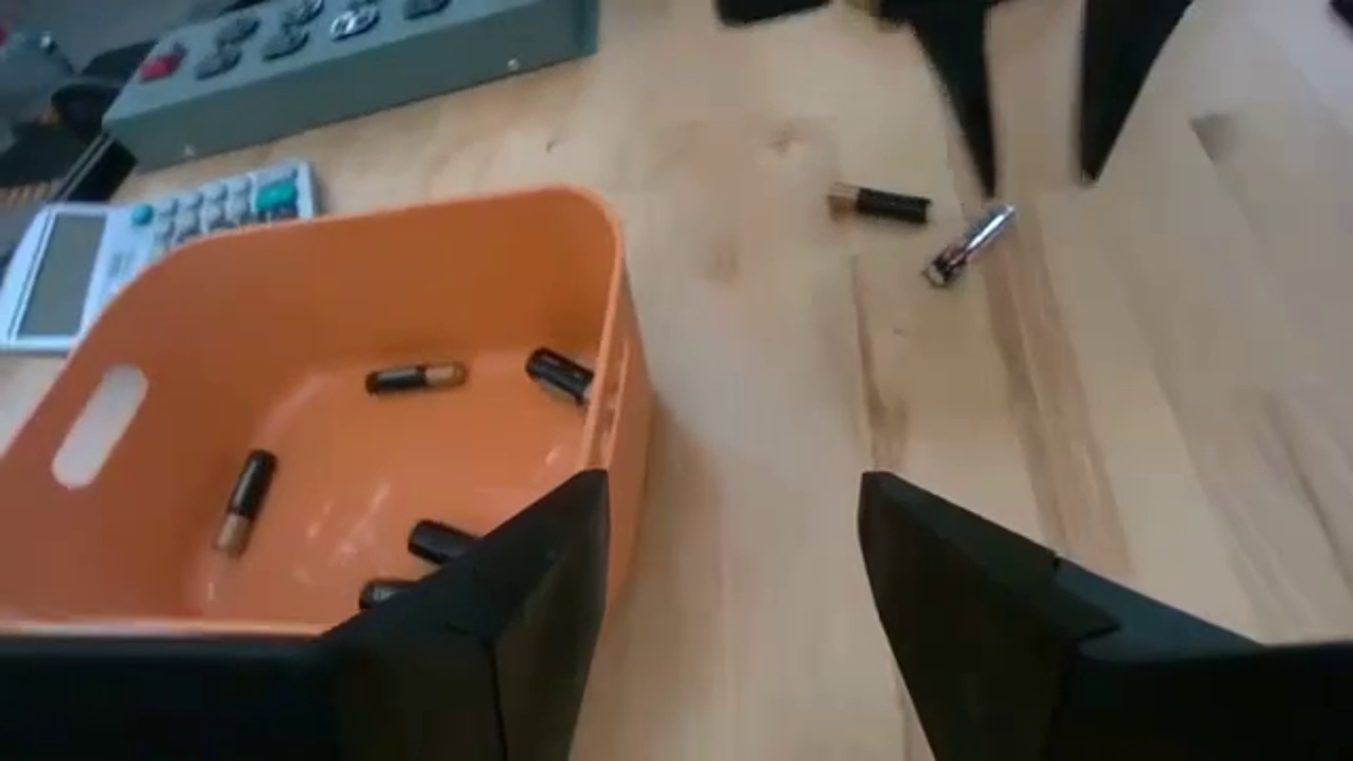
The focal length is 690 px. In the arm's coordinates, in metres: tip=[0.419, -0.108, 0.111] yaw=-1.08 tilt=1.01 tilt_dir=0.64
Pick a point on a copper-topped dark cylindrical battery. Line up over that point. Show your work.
Copper-topped dark cylindrical battery: at (853, 199)
Spot straight below the gripper: (805, 685)
Error right in the picture ≈ 0.043 m
Error up in the picture ≈ 0.201 m
Picture right, in the arm's axes = (cos(yaw), sin(yaw)) = (cos(-1.08), sin(-1.08)) = (0.471, -0.882)
Picture up, in the arm's axes = (-sin(yaw), cos(yaw)) = (0.882, 0.471)
Move = error right × picture right + error up × picture up = 0.043 × (0.471, -0.882) + 0.201 × (0.882, 0.471) = (0.198, 0.057) m
New position = tip + move = (0.419, -0.108) + (0.198, 0.057) = (0.617, -0.051) m
Distance to move = √(0.198² + 0.057²) = 0.206 m
Lined up already (within 0.02 m)? 0.206 ≥ 0.02, so no
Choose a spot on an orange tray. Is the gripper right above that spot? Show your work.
Orange tray: at (284, 307)
Spot straight below the gripper: (805, 685)
Error right in the picture ≈ -0.193 m
Error up in the picture ≈ 0.144 m
Picture right, in the arm's axes = (cos(yaw), sin(yaw)) = (cos(-1.08), sin(-1.08)) = (0.471, -0.882)
Picture up, in the arm's axes = (-sin(yaw), cos(yaw)) = (0.882, 0.471)
Move = error right × picture right + error up × picture up = -0.193 × (0.471, -0.882) + 0.144 × (0.882, 0.471) = (0.036, 0.238) m
New position = tip + move = (0.419, -0.108) + (0.036, 0.238) = (0.455, 0.130) m
Distance to move = √(0.036² + 0.238²) = 0.241 m
Lined up (within 0.02 m)? 0.241 ≥ 0.02, so no
